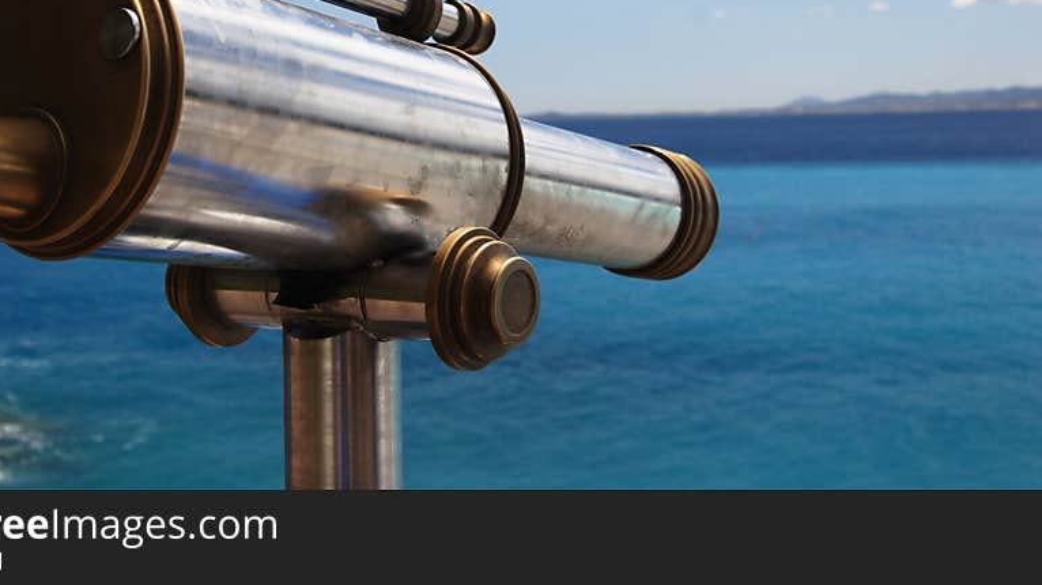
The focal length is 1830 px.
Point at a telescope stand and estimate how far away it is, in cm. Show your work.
Location: (342, 410)
Edge pixels: (333, 332), (350, 487)
Size in the image = √((350 - 333)² + (487 - 332)²) = 156 px
True size ≈ 11.3 cm
Distance = focal length · true size / size in the image = 1830 · 11.3 / 156 = 132.6 cm
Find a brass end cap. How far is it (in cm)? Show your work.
Location: (479, 298)
Edge pixels: (475, 369), (484, 229)
Size in the image = √((484 - 475)² + (369 - 229)²) = 140 px
True size ≈ 9.6 cm
Distance = focal length · true size / size in the image = 1830 · 9.6 / 140 = 125.5 cm
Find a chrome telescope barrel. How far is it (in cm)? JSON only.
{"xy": [264, 132], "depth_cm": 117.5}
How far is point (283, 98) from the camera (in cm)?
118.7
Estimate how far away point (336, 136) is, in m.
1.22
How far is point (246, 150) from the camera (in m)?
1.17
